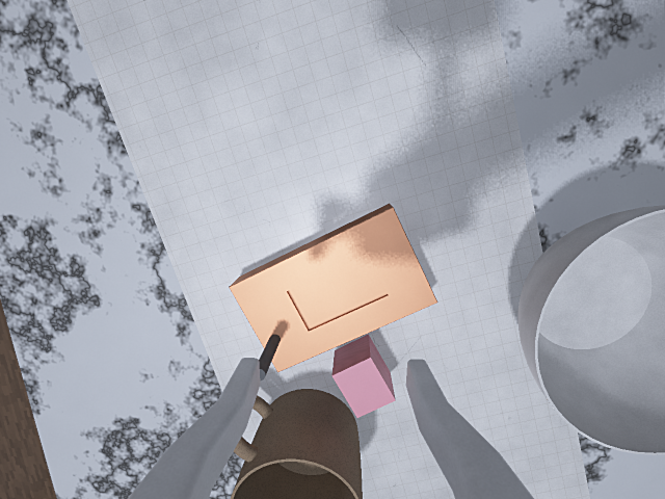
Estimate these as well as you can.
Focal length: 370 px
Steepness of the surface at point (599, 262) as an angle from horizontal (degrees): 0°
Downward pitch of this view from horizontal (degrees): 77°
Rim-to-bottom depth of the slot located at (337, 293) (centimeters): 0.3 centimeters
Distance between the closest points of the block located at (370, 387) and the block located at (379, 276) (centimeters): 1.2 centimeters
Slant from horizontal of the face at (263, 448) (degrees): 88°
